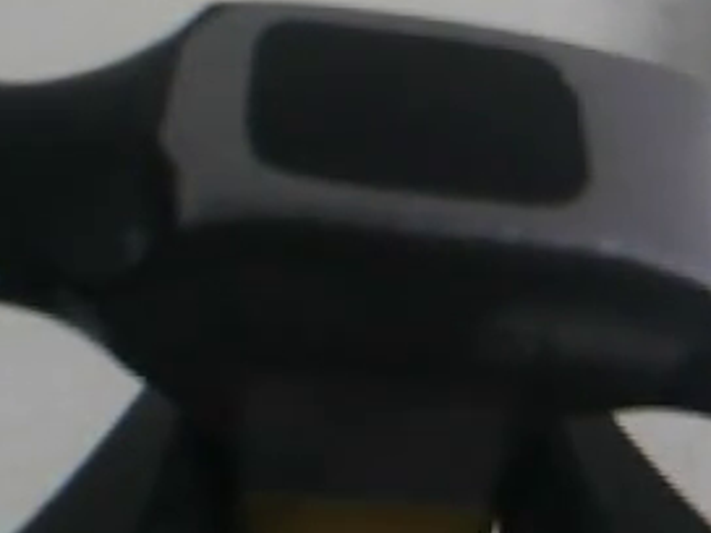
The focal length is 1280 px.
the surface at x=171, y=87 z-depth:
7.9 cm.
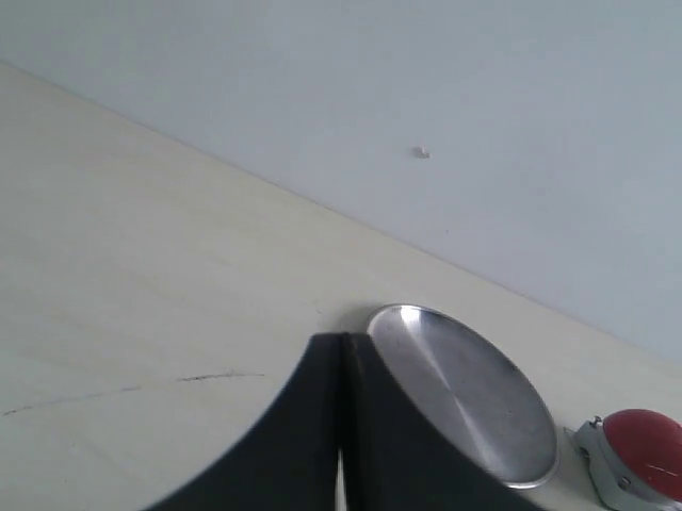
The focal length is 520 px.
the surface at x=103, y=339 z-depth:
35.5 cm.
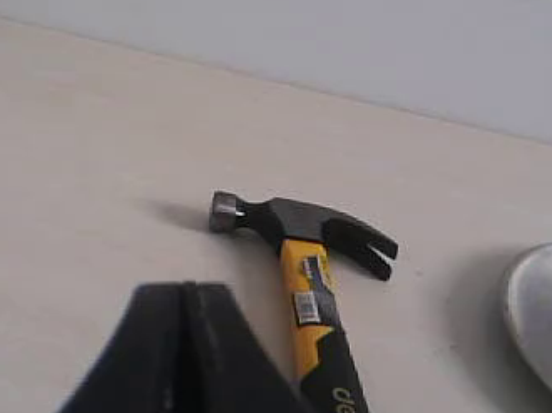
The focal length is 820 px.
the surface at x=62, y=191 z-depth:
48.6 cm.
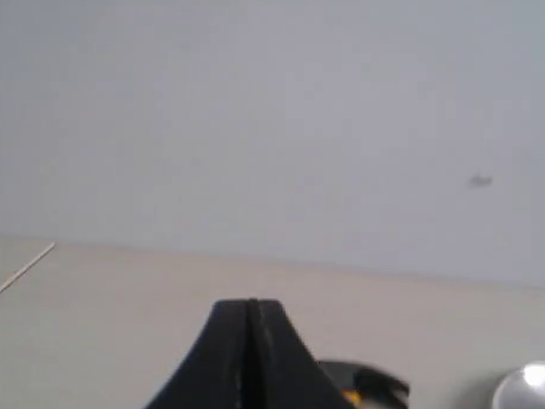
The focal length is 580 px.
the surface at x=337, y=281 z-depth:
67.9 cm.
